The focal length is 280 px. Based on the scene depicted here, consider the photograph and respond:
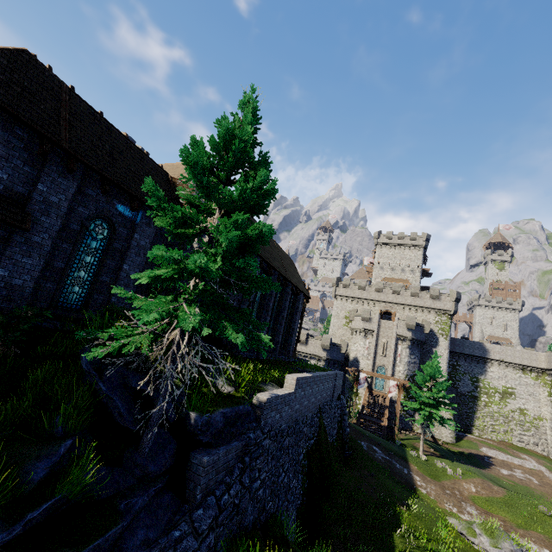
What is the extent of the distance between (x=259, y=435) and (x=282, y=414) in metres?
2.24

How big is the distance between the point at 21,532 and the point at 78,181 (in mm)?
10166

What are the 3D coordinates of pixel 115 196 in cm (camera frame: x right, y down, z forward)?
(-680, -337, 1167)

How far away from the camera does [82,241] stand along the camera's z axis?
422 inches

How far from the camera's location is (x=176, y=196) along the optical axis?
50.9 feet

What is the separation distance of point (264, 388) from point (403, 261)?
58597mm

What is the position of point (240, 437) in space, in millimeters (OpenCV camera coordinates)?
(-1101, 4976, 8492)

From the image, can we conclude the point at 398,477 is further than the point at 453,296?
No

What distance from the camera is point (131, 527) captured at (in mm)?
5234

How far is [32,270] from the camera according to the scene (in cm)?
916

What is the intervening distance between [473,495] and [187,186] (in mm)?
33171

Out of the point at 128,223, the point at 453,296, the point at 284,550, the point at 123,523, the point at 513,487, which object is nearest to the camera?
the point at 123,523

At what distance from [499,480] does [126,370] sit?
39802 millimetres

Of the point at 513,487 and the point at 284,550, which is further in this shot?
the point at 513,487

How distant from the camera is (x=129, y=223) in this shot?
12.4 metres

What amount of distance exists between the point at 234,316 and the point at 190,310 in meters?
1.16

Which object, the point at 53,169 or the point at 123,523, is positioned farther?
the point at 53,169

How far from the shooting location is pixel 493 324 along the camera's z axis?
78.9 m

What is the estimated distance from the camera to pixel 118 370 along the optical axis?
255 inches

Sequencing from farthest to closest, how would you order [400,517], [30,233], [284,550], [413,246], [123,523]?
[413,246], [400,517], [30,233], [284,550], [123,523]

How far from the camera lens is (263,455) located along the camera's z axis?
930cm

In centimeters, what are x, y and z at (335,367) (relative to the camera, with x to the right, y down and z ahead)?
(979, 1501, 4509)

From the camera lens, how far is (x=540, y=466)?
36.3 meters
